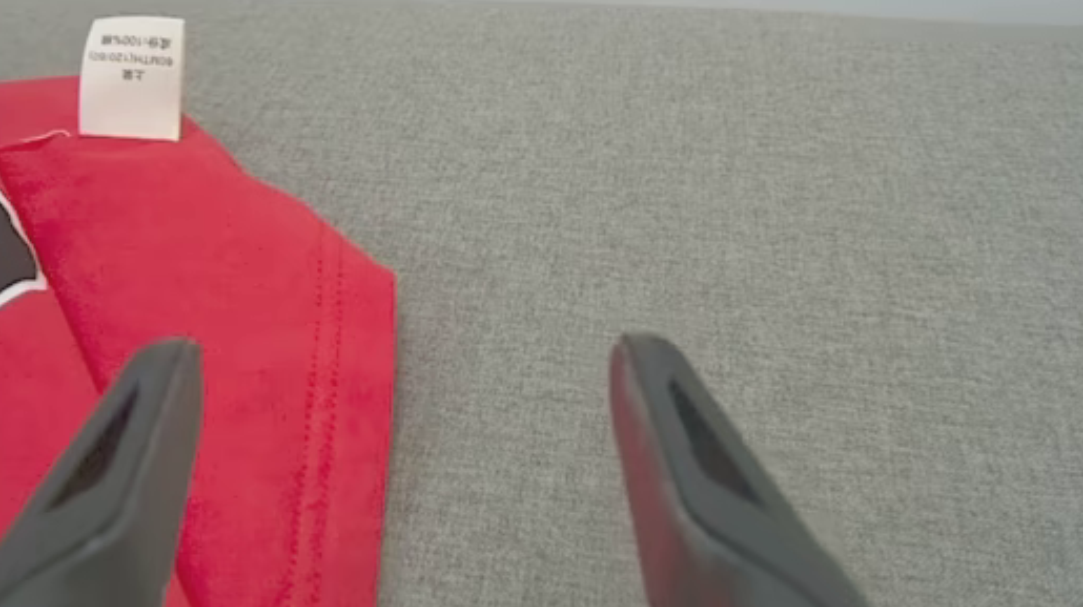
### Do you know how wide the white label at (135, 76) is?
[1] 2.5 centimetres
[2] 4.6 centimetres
[1] 2.5 centimetres

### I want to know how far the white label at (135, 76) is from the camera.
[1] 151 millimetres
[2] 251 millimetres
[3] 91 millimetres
[2] 251 millimetres

